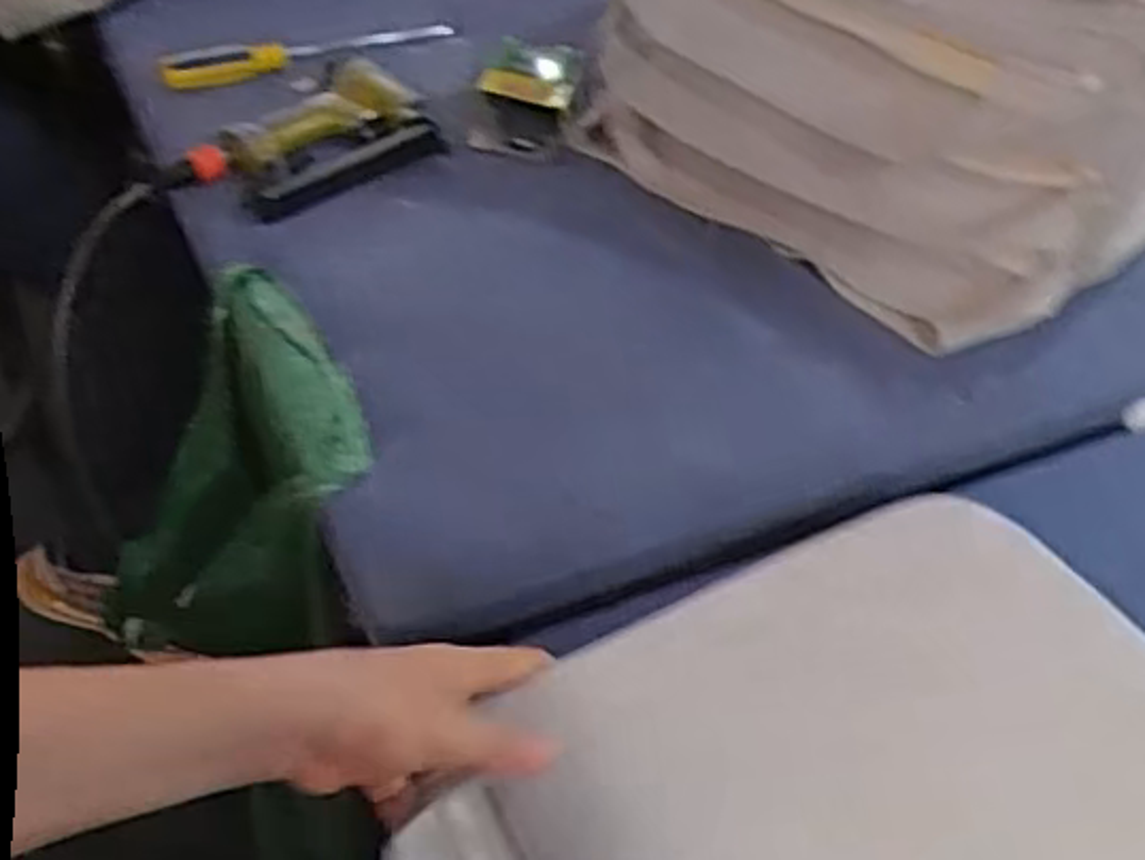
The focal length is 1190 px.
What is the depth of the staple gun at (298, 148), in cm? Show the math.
Edges: (157, 187), (402, 83)
Actual span: about 22.5 cm
Apparent span = sqrt((402 - 157)^2 + (187 - 83)^2) = 266 px
Distance from the camera = focal length * actual span / apparent span = 1190 * 22.5 / 266 = 100.7 cm
